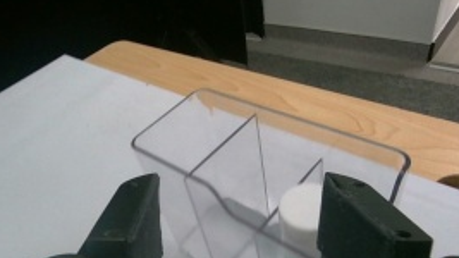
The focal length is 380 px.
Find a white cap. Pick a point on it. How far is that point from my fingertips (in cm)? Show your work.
Where the fingertips would meet: at (237, 203), depth: about 11.2 cm
White cap: at (299, 203), depth: about 15.6 cm
Ahead = object depth - fingertip depth = 15.6 - 11.2 = 4.4 cm
Right of the fingertips: about 3.0 cm
Down from the fingertips: about 0.3 cm
Distance = sqrt(ahead^2 + right^2 + down^2) = sqrt(4.4^2 + 3.0^2 + 0.3^2) = 5.3 cm
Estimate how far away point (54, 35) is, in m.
1.09
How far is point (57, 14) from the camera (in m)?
1.08
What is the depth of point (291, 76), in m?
1.55
